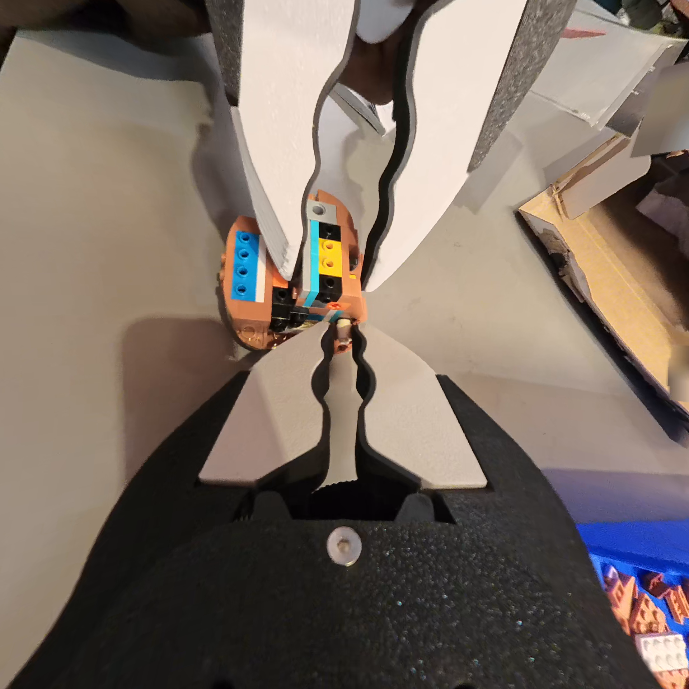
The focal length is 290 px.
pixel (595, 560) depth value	0.177 m.
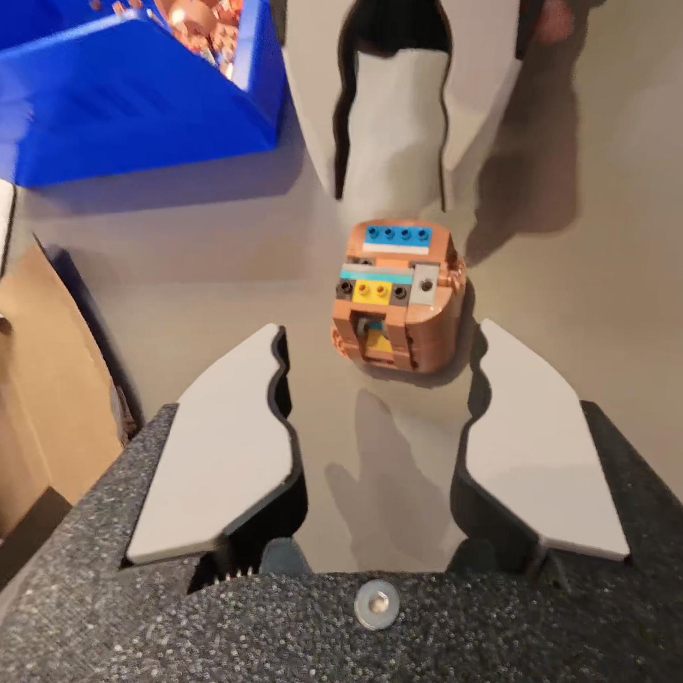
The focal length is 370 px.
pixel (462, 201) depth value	0.201 m.
